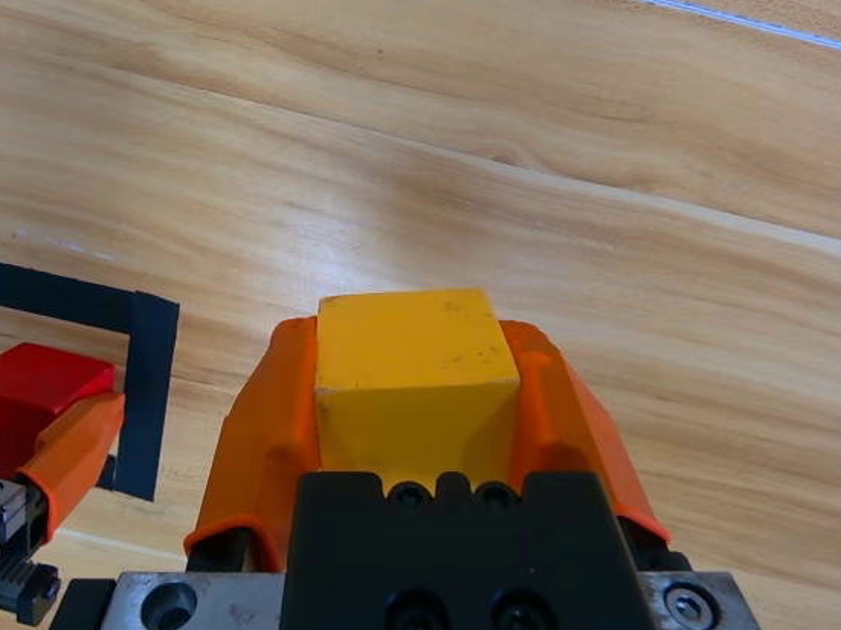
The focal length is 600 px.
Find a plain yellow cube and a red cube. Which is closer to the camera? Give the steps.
Plain yellow cube: at (417, 386), depth ≈ 11.3 cm
Red cube: at (16, 394), depth ≈ 21.3 cm
Compare the depths: 11.3 < 21.3
Closer: plain yellow cube
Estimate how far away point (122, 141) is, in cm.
23.5
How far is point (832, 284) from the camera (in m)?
0.24
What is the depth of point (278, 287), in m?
0.25
